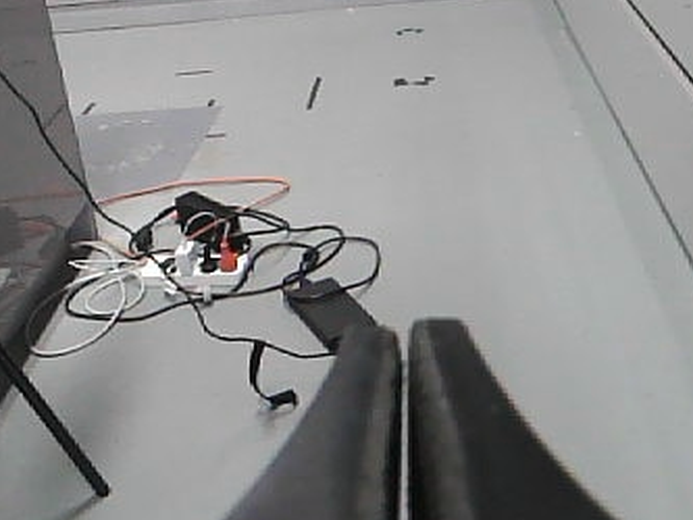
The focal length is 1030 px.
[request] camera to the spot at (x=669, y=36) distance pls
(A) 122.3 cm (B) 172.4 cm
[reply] (B) 172.4 cm
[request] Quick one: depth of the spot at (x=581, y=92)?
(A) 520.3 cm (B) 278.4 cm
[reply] (B) 278.4 cm
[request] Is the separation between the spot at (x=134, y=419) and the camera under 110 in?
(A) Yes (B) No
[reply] (A) Yes
